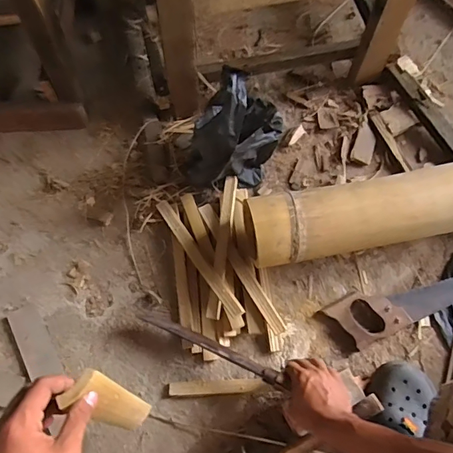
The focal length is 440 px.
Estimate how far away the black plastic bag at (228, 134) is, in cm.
75.3
